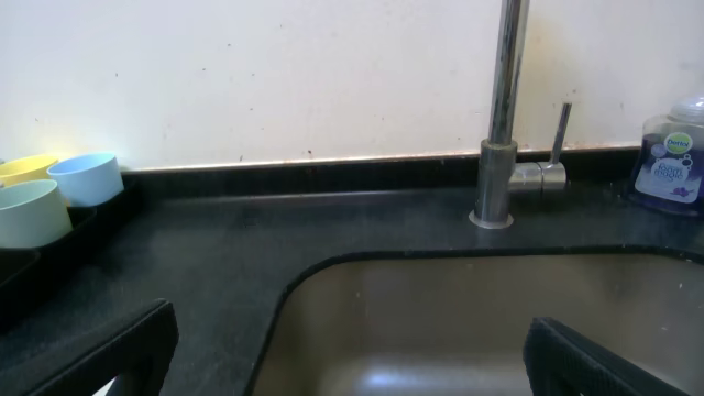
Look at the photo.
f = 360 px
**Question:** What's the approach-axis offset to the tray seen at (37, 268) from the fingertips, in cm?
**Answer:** around 20.4 centimetres

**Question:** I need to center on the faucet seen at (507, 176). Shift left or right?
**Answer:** right

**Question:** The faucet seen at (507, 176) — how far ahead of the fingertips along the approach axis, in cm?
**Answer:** around 28.4 centimetres

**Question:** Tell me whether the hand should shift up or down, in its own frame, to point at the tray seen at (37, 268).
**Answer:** down

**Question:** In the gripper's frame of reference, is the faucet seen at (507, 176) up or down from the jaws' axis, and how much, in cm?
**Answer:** 8.2 centimetres down

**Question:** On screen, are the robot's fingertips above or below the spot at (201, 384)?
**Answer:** above

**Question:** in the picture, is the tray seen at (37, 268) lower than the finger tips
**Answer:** no

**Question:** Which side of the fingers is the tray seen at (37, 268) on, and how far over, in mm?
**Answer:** 313 millimetres left

